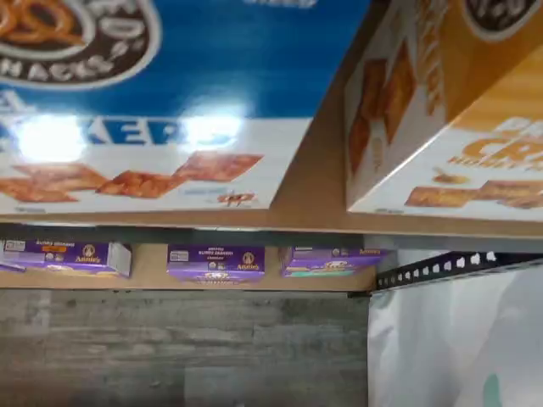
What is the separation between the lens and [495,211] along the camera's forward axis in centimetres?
27.0

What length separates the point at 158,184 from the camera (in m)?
0.218

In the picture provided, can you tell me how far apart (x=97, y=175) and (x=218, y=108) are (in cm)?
7.9

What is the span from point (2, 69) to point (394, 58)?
0.148 meters

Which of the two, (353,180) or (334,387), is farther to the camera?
(334,387)

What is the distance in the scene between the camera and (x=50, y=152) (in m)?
0.176

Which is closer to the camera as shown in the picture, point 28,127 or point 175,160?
point 28,127

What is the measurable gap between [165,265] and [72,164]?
74.6cm

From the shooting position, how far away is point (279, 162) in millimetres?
198

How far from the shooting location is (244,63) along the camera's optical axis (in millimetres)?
122

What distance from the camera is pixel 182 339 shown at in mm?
956

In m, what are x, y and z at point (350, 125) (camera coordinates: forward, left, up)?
(0.279, -0.039, 0.047)

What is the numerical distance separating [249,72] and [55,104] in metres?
0.056

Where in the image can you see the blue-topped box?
[145, 102]

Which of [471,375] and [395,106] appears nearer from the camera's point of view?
[395,106]

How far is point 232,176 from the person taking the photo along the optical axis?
214 millimetres

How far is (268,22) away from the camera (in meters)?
0.106

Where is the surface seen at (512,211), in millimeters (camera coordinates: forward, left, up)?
(269, -122, 1)
